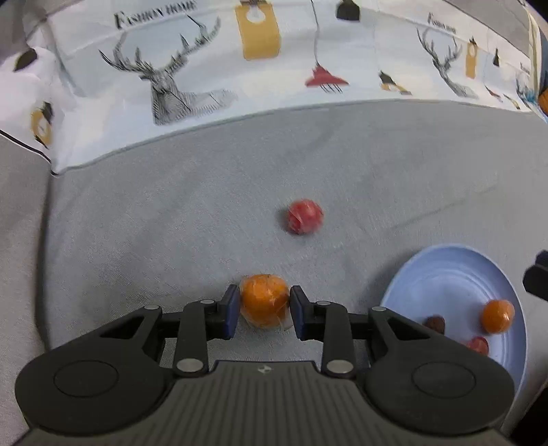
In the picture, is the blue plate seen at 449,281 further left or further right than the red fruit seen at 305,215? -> right
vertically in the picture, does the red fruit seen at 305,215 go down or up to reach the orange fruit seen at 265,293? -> down
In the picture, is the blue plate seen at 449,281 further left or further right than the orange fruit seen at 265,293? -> right
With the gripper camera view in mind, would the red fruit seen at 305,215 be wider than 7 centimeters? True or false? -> false
